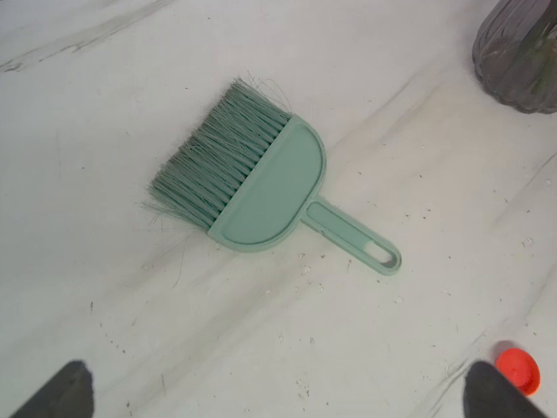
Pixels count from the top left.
1. how far away is the spot at (305,241) from the camera in this shot
[inches] Number only.
13.5
2. Length of the straight line joining the spot at (305,241) and the spot at (124,310)? [inches] Number only.
5.5
3. How far is the spot at (188,237) from me, looking through this camera? [inches] Number only.
13.6
